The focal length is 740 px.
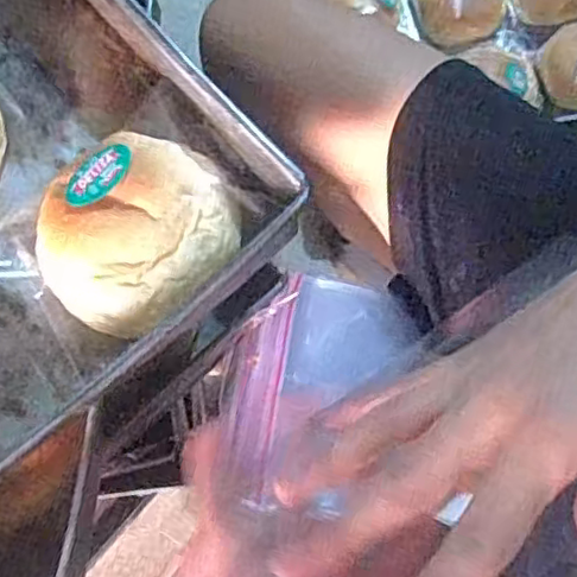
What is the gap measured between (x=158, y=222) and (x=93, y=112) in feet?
0.343

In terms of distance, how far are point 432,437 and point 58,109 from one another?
0.298 meters

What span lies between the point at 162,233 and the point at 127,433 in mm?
173

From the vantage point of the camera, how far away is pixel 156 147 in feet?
1.282

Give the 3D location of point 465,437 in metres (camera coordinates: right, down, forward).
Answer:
(0.061, 0.052, 0.256)

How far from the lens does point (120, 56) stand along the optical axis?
442mm

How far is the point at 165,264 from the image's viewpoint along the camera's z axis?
0.372m

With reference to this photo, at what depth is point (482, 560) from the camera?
0.749 ft

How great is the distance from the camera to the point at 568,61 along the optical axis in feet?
2.850

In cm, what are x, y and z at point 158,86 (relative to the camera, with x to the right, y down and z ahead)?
(-7.8, -11.9, 43.5)

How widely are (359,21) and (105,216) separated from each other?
24.0 centimetres

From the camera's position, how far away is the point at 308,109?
49.6cm

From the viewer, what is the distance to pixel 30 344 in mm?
400

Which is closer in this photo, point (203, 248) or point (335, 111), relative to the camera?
point (203, 248)

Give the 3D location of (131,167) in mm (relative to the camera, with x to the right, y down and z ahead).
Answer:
(-82, -62, 378)

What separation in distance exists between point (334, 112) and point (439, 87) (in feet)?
0.223

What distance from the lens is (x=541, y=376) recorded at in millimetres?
259

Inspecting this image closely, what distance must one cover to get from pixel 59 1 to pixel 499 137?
282mm

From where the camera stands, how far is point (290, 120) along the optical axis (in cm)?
50.3
